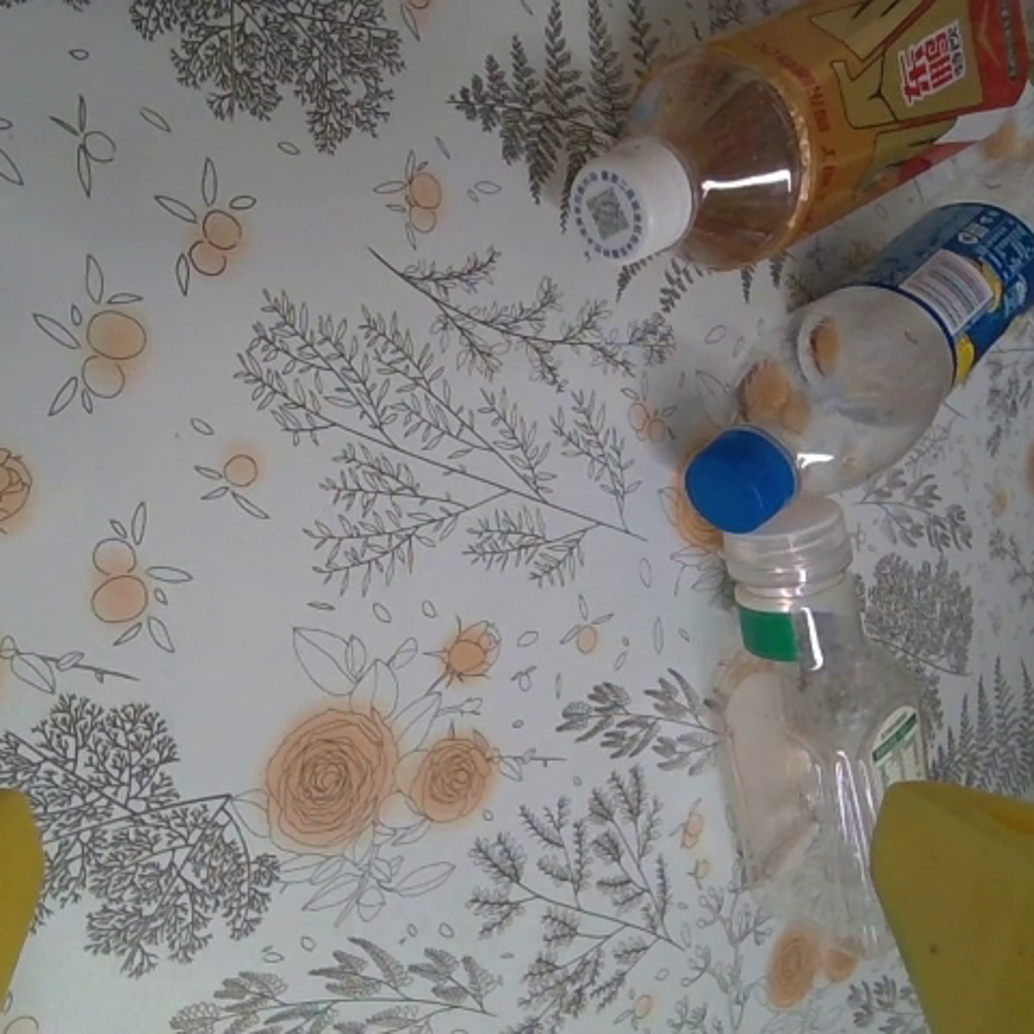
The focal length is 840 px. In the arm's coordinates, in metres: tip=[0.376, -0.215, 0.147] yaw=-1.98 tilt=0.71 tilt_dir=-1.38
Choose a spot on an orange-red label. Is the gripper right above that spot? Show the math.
Orange-red label: pixel (877, 76)
Spot straight below the gripper: (135, 636)
Error right in the picture ≈ 0.193 m
Error up in the picture ≈ 0.148 m
Picture right, in the arm's axes = (cos(yaw), sin(yaw)) = (cos(-1.98), sin(-1.98)) = (-0.398, -0.917)
Picture up, in the arm's axes = (-sin(yaw), cos(yaw)) = (0.917, -0.398)
Move = error right × picture right + error up × picture up = 0.193 × (-0.398, -0.917) + 0.148 × (0.917, -0.398) = (0.059, -0.236) m
New position = tip + move = (0.376, -0.215) + (0.059, -0.236) = (0.435, -0.451) m
Length of the move = √(0.059² + (-0.236)²) = 0.243 m
Lined up (within 0.02 m)? 0.243 ≥ 0.02, so no
